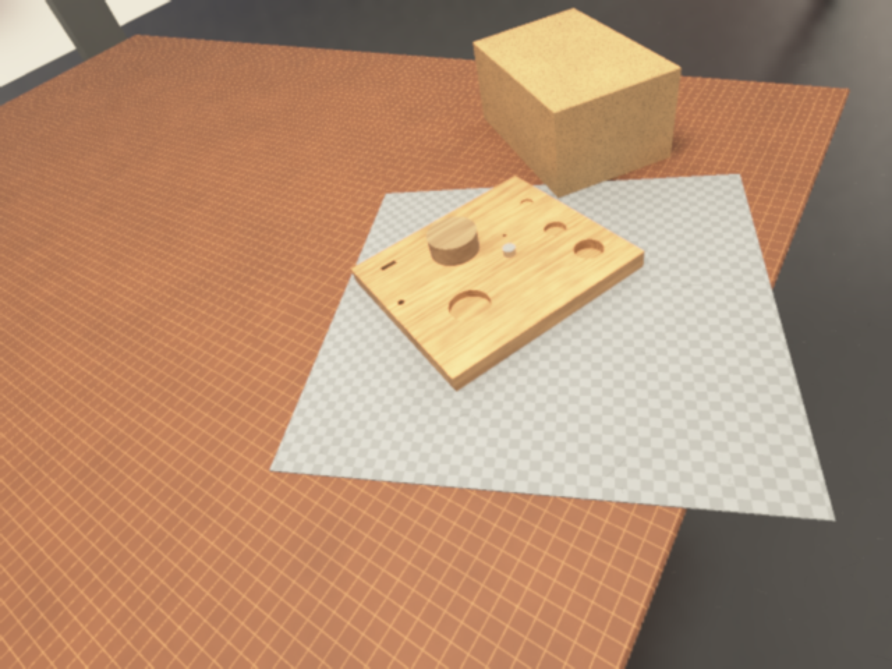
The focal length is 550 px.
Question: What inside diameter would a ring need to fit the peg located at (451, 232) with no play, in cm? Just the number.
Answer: 5

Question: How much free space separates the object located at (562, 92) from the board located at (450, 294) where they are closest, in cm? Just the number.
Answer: 2

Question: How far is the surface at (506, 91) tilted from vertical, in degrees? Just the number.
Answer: 0

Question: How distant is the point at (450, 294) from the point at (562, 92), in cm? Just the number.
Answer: 23

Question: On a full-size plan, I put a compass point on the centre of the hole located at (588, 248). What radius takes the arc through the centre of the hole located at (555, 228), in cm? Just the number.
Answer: 4

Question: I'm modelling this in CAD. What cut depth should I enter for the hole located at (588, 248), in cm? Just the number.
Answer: 1

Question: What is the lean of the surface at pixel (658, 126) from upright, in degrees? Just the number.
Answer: 0

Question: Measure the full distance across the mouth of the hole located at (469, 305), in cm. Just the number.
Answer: 4

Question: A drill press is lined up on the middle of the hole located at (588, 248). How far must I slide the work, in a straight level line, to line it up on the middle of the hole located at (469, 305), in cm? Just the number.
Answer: 12

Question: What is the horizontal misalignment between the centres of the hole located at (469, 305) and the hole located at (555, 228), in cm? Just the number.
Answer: 12

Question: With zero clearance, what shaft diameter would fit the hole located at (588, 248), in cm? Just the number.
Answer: 3

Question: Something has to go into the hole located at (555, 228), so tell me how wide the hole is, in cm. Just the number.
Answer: 2

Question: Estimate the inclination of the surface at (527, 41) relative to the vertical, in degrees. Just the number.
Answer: 90

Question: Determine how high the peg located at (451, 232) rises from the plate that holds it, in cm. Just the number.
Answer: 2

